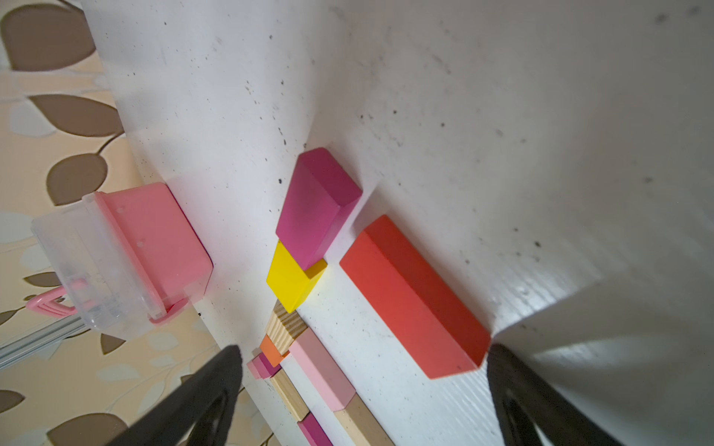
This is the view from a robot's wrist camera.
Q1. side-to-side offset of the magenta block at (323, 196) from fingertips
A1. Left 0.7 in.

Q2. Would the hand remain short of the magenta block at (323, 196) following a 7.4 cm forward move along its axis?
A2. No.

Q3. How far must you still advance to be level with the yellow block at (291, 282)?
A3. 2.5 in.

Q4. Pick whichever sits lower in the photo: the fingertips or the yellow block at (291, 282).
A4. The fingertips.

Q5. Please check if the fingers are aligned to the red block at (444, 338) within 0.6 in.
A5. No.

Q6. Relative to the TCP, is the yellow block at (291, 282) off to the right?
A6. No.

